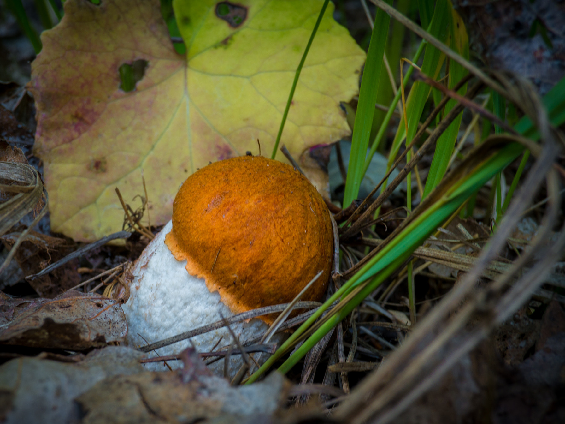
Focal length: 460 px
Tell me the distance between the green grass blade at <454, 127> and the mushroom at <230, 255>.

8.4cm.

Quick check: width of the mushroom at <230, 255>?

4.6cm.

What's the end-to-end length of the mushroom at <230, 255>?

7.0cm.

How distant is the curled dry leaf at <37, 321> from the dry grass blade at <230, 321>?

5.3cm.

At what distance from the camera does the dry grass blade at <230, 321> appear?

13.1cm.

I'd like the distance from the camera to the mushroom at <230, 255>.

12.9cm.

